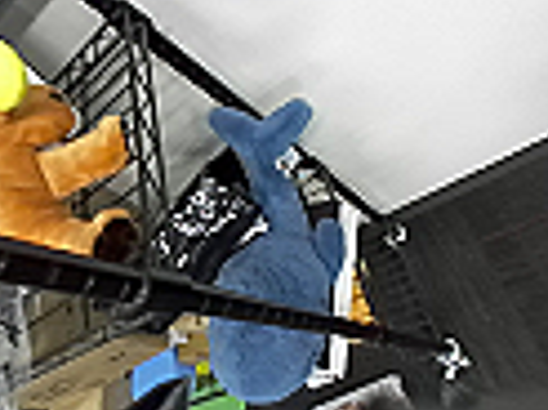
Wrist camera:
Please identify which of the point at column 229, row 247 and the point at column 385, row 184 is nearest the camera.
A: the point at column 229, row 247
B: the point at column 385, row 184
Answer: A
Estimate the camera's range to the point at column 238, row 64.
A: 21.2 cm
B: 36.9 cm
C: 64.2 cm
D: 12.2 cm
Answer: C
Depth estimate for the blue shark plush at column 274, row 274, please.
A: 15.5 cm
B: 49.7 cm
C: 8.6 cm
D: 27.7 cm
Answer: B
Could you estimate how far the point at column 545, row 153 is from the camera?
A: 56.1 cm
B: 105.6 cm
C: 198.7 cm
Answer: B
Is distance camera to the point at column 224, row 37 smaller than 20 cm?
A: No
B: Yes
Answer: A
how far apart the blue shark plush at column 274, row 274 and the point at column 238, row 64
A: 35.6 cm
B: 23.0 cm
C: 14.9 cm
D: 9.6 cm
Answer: A
